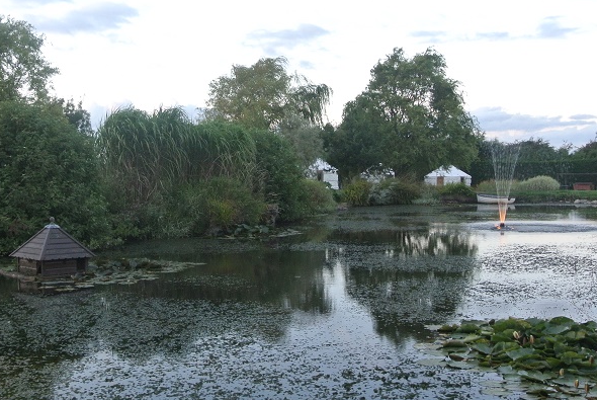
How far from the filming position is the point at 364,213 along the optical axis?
32.0 metres

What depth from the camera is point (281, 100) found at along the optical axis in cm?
4636

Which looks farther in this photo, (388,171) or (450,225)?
(388,171)

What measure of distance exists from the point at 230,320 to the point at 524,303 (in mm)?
3884

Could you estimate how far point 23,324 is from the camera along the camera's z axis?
7721mm

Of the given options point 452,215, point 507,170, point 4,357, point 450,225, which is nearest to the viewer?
point 4,357

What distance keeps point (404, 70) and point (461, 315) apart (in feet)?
146

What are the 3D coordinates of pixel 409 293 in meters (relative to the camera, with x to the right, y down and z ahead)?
(1.60, 1.36, 10.14)

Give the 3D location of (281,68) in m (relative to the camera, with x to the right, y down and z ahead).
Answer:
(-1.17, -8.91, 46.86)

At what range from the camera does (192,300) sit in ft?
31.0

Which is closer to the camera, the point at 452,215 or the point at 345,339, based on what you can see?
the point at 345,339

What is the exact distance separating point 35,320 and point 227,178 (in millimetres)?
13495

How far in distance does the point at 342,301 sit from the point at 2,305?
4.62 metres

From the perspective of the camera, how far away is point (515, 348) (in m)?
6.27

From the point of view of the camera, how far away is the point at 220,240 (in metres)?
18.3

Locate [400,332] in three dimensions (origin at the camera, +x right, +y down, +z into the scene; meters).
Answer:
(1.10, 1.44, 7.53)

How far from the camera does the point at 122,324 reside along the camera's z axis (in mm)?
7828

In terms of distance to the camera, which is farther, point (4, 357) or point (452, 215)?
point (452, 215)

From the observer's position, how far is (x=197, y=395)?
5271 millimetres

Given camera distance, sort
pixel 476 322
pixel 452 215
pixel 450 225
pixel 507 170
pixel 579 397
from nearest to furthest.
pixel 579 397 < pixel 476 322 < pixel 450 225 < pixel 452 215 < pixel 507 170

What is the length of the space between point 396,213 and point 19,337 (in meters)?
25.8

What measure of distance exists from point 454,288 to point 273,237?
9.59 meters

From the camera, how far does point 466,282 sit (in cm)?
1109
